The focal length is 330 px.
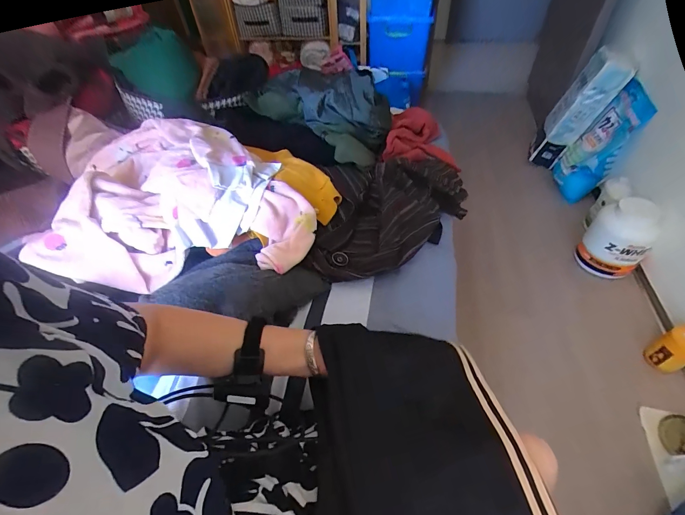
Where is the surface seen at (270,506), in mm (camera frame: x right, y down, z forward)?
(-69, 241, 316)

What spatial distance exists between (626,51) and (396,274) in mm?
1529

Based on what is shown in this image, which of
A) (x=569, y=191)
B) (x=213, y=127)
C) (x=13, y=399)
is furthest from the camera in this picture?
(x=569, y=191)

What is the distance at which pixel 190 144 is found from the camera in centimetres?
67.0

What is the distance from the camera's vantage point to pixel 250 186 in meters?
0.631

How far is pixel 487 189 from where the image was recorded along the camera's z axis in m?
1.436

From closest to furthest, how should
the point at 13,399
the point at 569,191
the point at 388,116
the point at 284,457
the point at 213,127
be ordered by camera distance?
the point at 13,399
the point at 284,457
the point at 213,127
the point at 388,116
the point at 569,191

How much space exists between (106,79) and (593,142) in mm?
1884

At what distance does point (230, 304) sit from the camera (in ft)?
1.756

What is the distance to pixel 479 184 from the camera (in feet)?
4.658

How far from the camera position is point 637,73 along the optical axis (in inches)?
52.29

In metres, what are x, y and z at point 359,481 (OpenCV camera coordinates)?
(0.019, 0.254, 0.369)

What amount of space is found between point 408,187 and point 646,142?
1195mm

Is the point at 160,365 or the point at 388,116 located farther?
the point at 388,116

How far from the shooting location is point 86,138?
801 millimetres

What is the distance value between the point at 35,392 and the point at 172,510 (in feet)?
0.317

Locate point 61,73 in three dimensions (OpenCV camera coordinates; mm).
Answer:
(-711, -465, 822)

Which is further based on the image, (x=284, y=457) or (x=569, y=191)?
(x=569, y=191)

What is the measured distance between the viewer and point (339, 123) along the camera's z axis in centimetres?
83.7

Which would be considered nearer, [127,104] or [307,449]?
[307,449]

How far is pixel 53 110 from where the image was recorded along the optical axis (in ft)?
2.549

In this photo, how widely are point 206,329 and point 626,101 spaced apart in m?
1.853

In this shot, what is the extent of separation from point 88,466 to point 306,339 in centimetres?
27.1
